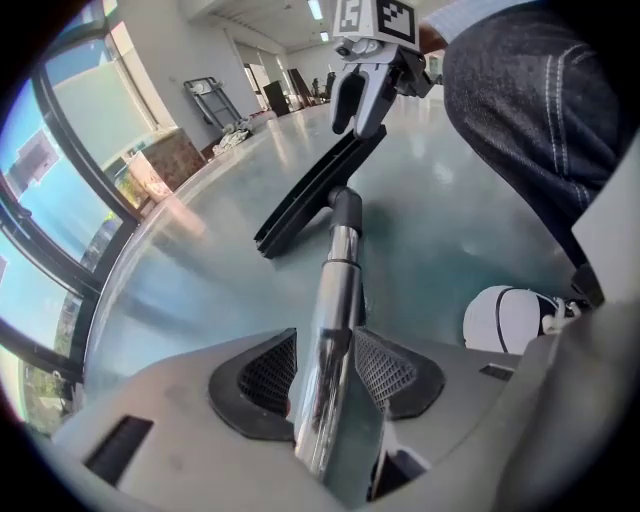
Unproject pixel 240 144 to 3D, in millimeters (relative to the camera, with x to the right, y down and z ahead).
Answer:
(-771, -1004, 1094)

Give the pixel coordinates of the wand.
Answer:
[335, 301]

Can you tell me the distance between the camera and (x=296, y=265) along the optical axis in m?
0.205

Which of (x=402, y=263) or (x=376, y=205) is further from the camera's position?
(x=376, y=205)

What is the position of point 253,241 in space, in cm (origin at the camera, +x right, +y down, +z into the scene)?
(-12.7, -2.4, 25.3)

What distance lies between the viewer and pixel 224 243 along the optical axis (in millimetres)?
275

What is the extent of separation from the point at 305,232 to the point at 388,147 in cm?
34.8

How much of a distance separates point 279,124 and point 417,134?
1.424m

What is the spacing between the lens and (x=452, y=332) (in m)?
0.117

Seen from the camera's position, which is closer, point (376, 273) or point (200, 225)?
point (376, 273)

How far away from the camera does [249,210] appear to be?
317 mm

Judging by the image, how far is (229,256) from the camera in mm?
250

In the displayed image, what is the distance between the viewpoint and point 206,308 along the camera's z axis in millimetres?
199

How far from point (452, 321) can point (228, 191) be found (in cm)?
61.3

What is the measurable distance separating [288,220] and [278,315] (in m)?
0.124

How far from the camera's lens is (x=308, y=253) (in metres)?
0.211

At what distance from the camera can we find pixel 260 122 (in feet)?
7.068

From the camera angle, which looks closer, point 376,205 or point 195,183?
point 376,205
